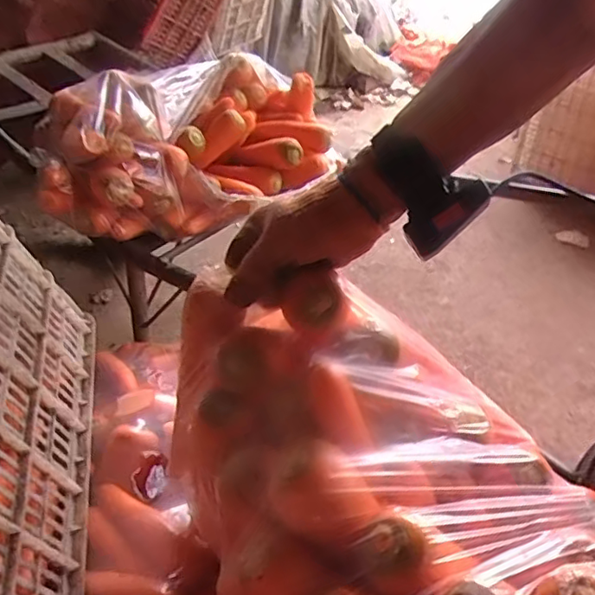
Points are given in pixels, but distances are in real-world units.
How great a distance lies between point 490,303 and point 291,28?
1.476 meters

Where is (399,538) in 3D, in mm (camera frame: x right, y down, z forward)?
(68, 162, 385)

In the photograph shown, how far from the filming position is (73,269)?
1.401 m

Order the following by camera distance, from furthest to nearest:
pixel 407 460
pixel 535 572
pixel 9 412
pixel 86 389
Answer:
pixel 86 389 → pixel 9 412 → pixel 407 460 → pixel 535 572

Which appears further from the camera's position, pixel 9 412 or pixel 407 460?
pixel 9 412

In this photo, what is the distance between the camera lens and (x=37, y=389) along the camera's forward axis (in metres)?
0.604

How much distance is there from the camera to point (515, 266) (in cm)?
158.8

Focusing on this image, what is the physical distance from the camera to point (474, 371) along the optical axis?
4.092 ft

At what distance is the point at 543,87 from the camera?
381 millimetres

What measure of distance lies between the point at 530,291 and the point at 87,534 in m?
1.249

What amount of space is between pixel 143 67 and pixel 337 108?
4.446 ft

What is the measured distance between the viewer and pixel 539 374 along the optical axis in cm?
125.3

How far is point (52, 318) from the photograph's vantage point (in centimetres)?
70.7

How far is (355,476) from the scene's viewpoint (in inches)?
16.22

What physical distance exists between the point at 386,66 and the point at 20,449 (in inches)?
102.26

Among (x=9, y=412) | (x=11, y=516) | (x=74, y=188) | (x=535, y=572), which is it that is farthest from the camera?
(x=74, y=188)

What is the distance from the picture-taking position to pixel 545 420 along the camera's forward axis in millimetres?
1137

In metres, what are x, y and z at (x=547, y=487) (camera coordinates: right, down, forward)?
(0.204, 0.155, 0.468)

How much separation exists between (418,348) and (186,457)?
26.2 cm

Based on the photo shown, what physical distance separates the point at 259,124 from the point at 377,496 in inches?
33.30

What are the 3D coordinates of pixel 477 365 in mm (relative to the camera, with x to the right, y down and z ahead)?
(398, 150, 1268)

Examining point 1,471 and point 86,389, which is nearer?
point 1,471

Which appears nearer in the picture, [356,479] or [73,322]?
[356,479]
